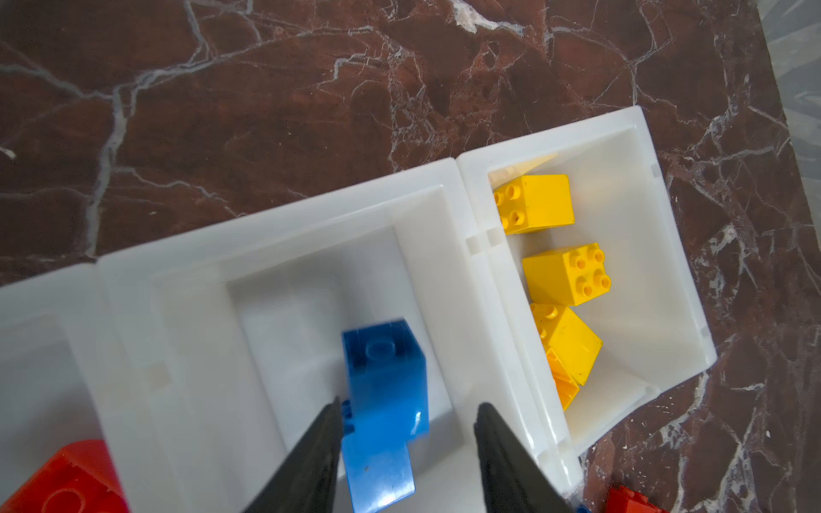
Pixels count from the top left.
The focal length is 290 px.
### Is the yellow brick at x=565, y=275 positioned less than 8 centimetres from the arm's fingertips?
no

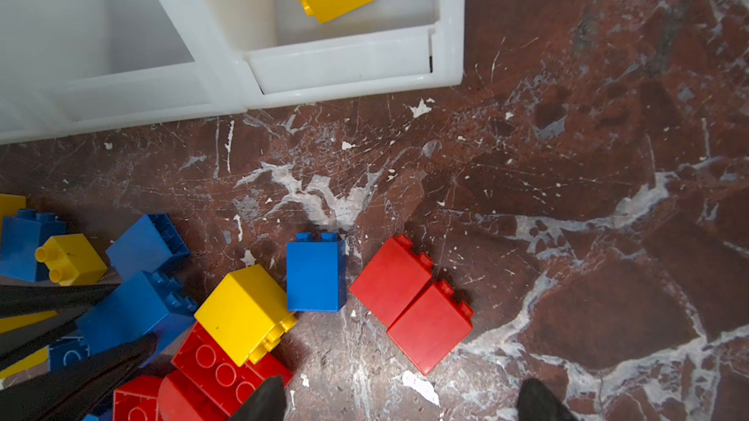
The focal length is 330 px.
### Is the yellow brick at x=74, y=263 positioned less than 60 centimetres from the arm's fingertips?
yes

